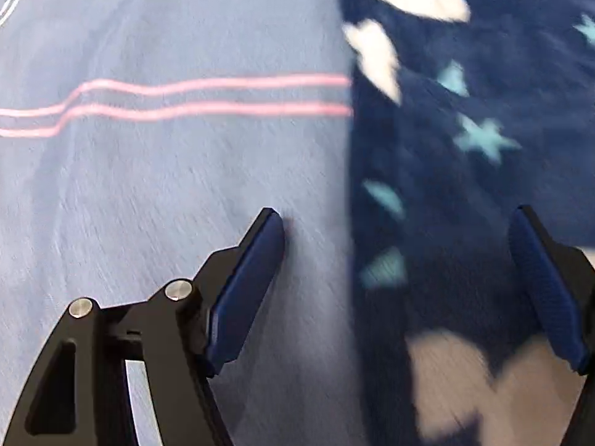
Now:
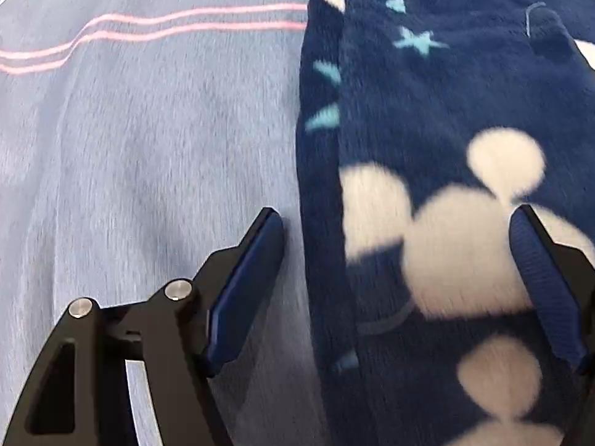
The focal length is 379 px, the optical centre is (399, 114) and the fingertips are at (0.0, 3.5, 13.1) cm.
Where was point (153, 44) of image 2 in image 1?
[160, 129]
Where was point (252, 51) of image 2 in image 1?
[283, 149]
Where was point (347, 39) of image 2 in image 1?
[403, 144]
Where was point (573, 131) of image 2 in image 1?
out of view
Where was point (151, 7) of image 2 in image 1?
[156, 68]
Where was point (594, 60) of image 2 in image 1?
out of view
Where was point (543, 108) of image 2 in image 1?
out of view
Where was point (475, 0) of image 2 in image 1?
[542, 73]
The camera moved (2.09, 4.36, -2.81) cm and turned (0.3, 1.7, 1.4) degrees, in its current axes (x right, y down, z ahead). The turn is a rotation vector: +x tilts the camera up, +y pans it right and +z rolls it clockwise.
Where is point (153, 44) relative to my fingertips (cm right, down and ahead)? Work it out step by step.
Same point in image 1: (160, 129)
Lens distortion: too large to triangulate
Depth by eye ≈ 15.7 cm
Right of the camera ≈ -12.2 cm
Down from the camera ≈ -3.5 cm
From the fingertips = (right, down, depth) - fingertips = (-12.2, -3.5, 15.7) - (0.0, 3.5, 13.1) = (-12.2, -7.0, 2.6) cm
If I closed now, would that point be between the fingertips? no
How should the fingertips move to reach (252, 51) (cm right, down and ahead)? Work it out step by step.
Same point in image 1: (283, 149)
Lens distortion: small
Without the rotation = (283, 149) rotated by (-0.3, -1.7, -1.4) degrees = (271, 154)
Parallax in y = 154 - 51 = 103 px
Pixels from centre = 154 - 114 = 40 px
Depth = (focal length · move down - pixels from centre · move ahead) / parallax = (379 · 4.36 - 40 · (-2.81)) / 103 = (1652.44 - (-112.4)) / 103 = 1764.84 / 103 = 17.1 cm
Right of the camera ≈ -7.1 cm
Down from the camera ≈ -3.0 cm
From the fingertips = (right, down, depth) - fingertips = (-7.1, -3.0, 17.1) - (0.0, 3.5, 13.1) = (-7.1, -6.5, 4.0) cm
If I closed now, would that point be between the fingertips? no
